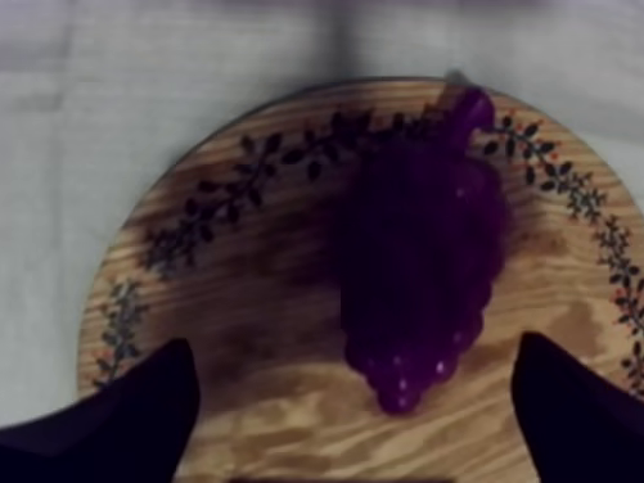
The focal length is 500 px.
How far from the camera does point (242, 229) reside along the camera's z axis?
7.84 inches

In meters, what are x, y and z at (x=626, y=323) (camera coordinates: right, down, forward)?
(0.154, 0.042, 0.218)

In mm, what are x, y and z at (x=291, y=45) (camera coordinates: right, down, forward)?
(-13, -77, 187)

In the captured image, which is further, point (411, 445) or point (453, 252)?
point (411, 445)

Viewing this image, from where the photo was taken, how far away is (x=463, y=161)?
16.2 cm

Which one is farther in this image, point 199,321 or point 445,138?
point 199,321

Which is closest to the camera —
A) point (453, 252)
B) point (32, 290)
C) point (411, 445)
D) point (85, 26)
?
point (453, 252)

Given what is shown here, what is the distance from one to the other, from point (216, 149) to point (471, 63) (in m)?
0.109

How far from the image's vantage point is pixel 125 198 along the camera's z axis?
197 millimetres

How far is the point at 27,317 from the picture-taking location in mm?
206

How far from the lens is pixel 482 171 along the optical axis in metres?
0.161

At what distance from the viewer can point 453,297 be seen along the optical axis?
16.2cm

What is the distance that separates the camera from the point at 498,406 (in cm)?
22.8

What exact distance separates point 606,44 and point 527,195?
0.276 ft

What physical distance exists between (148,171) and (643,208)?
9.05 inches

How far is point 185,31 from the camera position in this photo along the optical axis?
0.184m

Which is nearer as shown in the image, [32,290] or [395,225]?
[395,225]

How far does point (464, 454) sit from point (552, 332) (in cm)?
7.7

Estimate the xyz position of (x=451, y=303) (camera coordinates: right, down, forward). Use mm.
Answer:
(43, 21, 163)

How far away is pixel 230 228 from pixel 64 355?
0.346 ft

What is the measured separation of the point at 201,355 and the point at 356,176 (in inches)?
4.02

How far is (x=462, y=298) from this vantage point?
16.2cm

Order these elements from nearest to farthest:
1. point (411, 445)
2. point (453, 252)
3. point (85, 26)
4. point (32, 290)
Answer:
point (453, 252)
point (85, 26)
point (32, 290)
point (411, 445)
